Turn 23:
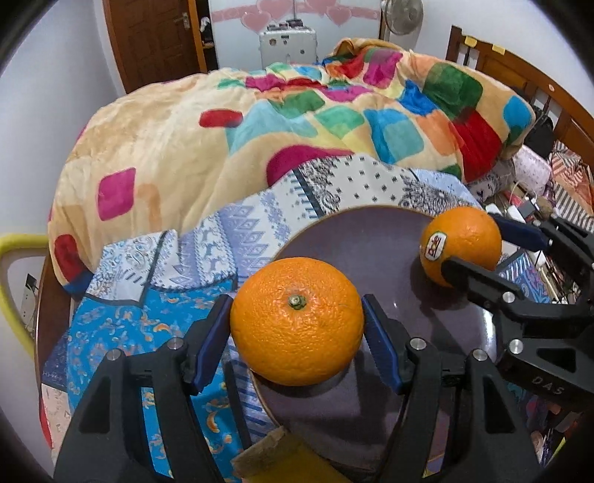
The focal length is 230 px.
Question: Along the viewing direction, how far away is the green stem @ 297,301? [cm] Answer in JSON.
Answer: {"result_cm": 8.9}

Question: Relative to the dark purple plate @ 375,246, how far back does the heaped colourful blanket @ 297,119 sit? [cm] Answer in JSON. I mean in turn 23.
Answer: {"result_cm": 20.5}

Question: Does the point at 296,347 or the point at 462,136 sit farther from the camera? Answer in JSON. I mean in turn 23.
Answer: {"result": "point at 462,136"}

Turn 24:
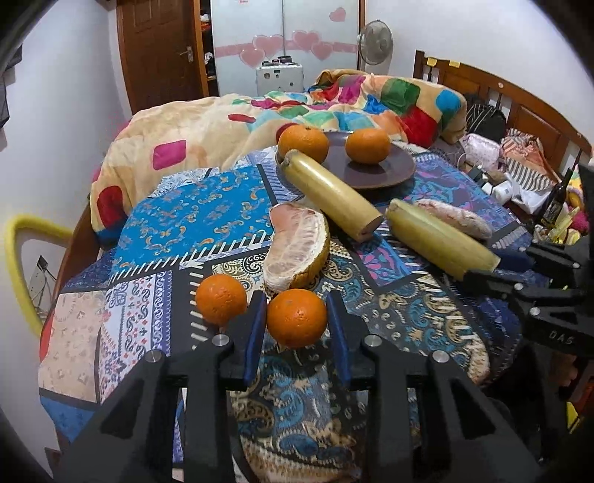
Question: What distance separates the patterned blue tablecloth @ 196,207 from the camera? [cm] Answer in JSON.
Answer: {"result_cm": 25.8}

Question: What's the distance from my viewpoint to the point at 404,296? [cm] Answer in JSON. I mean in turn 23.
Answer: {"result_cm": 14.9}

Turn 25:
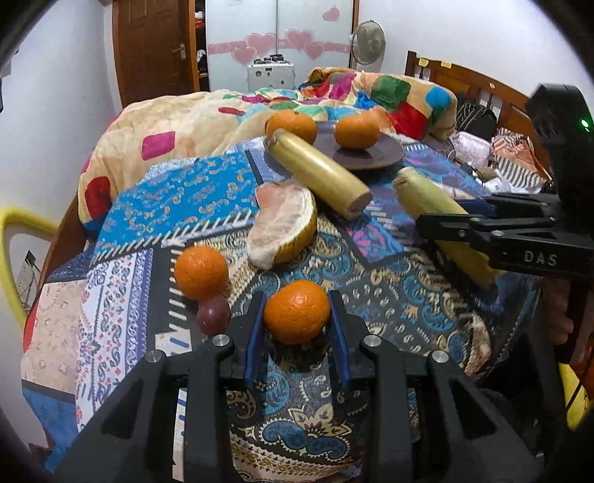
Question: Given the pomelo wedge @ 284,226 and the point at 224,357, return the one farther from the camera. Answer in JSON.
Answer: {"result": "pomelo wedge @ 284,226"}

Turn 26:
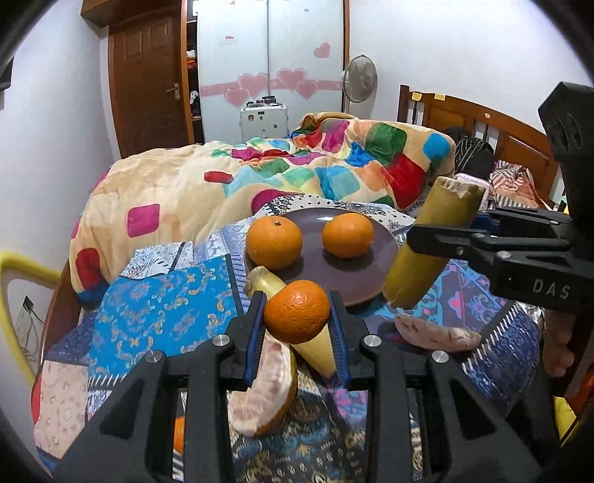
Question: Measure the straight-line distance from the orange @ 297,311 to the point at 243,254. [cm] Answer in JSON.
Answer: {"result_cm": 19.3}

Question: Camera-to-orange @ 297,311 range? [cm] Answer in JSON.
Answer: {"result_cm": 9.6}

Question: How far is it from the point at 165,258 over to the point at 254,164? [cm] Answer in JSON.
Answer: {"result_cm": 49.2}

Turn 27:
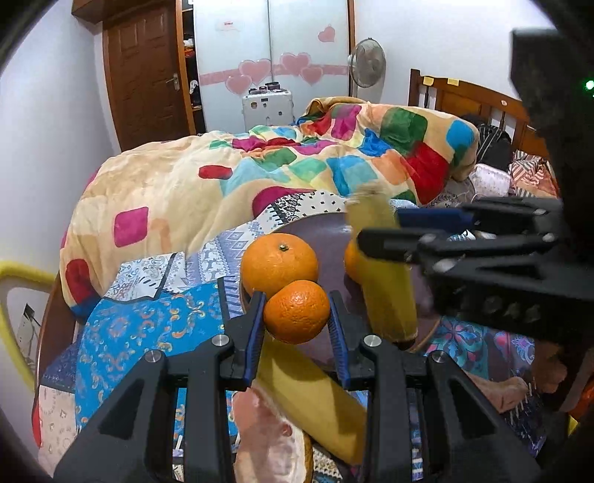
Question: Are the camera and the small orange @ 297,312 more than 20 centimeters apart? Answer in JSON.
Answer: {"result": false}

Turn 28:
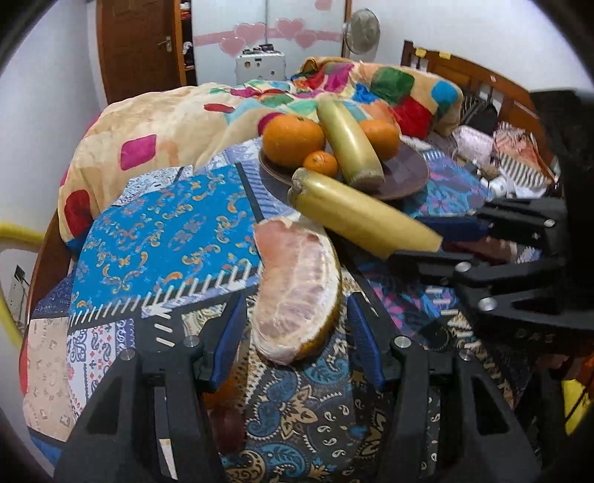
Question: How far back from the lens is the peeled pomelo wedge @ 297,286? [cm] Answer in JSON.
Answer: {"result_cm": 12.7}

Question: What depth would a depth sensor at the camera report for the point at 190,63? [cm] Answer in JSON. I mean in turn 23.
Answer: {"result_cm": 148.4}

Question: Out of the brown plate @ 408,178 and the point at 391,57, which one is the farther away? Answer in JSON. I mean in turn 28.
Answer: {"result": "point at 391,57"}

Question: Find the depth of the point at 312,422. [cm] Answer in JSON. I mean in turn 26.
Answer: {"result_cm": 13.5}

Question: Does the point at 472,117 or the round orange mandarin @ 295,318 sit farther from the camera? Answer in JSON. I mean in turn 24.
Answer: {"result": "point at 472,117"}

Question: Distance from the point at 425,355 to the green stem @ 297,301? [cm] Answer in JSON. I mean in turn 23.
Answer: {"result_cm": 5.4}

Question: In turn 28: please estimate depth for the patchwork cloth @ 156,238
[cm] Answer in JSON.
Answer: {"result_cm": 17.7}

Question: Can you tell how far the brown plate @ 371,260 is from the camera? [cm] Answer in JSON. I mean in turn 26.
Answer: {"result_cm": 27.6}

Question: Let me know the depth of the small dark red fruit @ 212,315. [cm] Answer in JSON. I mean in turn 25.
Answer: {"result_cm": 11.9}

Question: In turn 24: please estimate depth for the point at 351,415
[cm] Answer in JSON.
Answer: {"result_cm": 10.0}

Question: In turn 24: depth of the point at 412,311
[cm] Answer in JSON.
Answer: {"result_cm": 14.9}

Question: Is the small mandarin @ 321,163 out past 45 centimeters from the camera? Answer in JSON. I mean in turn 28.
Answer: {"result": false}

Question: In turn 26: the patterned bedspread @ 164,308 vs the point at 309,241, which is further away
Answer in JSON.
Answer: {"result": "point at 309,241"}

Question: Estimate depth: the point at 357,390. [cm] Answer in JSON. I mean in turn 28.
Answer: {"result_cm": 10.1}

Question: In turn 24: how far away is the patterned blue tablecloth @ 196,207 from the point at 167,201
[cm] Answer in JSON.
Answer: {"result_cm": 5.5}

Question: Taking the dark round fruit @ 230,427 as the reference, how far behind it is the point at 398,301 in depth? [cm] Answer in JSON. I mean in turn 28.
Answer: {"result_cm": 6.1}

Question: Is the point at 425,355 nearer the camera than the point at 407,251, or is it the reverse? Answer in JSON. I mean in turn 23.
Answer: {"result": "point at 425,355"}

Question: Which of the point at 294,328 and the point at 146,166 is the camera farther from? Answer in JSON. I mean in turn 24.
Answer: {"result": "point at 146,166"}

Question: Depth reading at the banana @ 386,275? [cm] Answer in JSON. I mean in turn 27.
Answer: {"result_cm": 13.3}

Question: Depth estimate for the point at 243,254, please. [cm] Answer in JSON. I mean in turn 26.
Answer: {"result_cm": 27.7}

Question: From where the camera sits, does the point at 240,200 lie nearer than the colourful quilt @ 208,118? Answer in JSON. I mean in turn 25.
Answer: {"result": true}

